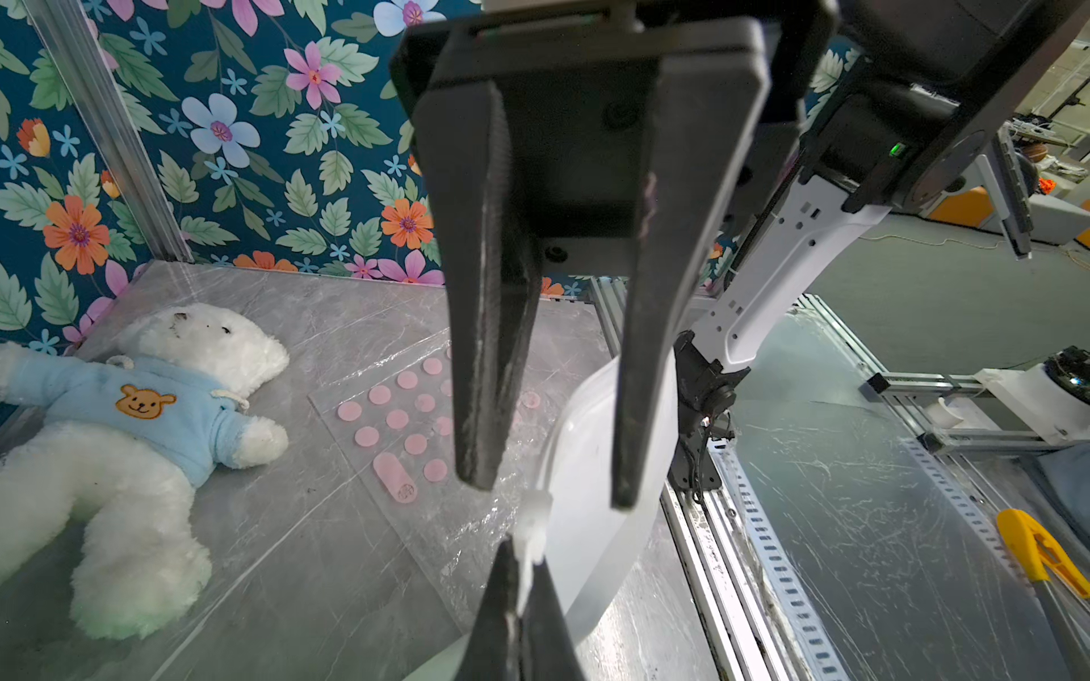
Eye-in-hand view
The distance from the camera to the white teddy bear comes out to 31.9 cm.
